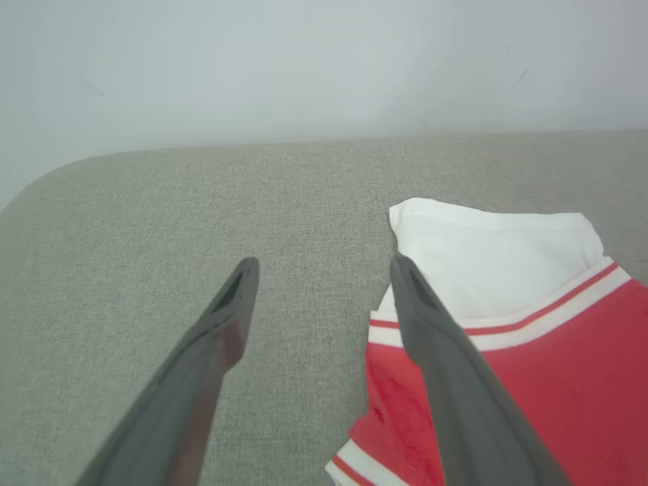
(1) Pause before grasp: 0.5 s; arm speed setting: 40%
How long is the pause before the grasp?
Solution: The pause before the grasp is 0.5 s.
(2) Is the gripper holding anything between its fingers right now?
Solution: No, the fingers are open with nothing held between them.
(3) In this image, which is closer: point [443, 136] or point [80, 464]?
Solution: Point [80, 464]
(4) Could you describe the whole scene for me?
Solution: Two dark gripper fingers reach over a grey, fabric-like surface with a pale wall behind it. On the right lies a piece of red and white cloth, partly beneath one of the fingers in the view.
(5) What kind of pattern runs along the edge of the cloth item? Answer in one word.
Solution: Stripes
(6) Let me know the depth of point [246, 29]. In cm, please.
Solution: 37.5 centimeters
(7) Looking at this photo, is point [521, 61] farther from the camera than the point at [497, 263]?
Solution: Yes
